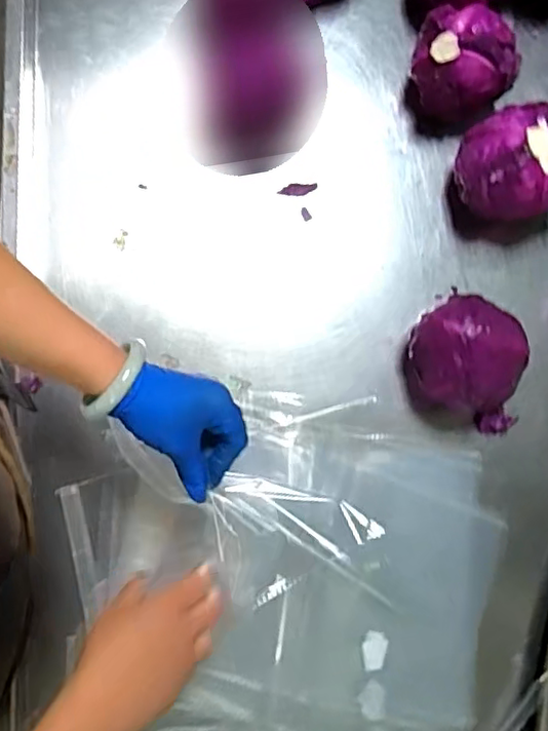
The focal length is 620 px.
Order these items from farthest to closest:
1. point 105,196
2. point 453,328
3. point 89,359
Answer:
point 105,196 > point 453,328 > point 89,359

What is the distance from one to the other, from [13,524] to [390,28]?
2.190ft

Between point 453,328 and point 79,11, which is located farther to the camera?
point 79,11

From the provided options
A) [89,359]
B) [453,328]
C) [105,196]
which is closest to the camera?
[89,359]

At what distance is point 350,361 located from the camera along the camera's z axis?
0.670 metres

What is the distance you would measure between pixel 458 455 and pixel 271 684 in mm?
286

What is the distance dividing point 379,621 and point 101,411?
36.2 centimetres

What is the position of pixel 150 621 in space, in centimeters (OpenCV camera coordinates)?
(-9.3, 18.6, 48.7)

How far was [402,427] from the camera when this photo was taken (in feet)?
2.193

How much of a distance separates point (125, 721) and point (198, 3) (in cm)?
65.3

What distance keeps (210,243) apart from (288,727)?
0.479 meters

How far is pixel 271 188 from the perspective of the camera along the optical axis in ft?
2.240

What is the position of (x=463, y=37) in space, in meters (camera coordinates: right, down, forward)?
(0.193, -0.336, 0.603)

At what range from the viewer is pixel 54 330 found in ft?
1.411

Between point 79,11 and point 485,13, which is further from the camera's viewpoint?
point 79,11

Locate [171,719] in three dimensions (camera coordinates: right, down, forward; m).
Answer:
(-0.098, 0.324, 0.624)

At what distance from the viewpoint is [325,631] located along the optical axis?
0.638 m

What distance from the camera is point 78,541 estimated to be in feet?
2.076

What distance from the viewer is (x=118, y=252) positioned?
0.662 meters

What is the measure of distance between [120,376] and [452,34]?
48.0 cm

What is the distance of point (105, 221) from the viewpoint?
66.1 centimetres

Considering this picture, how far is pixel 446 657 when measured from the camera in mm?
642
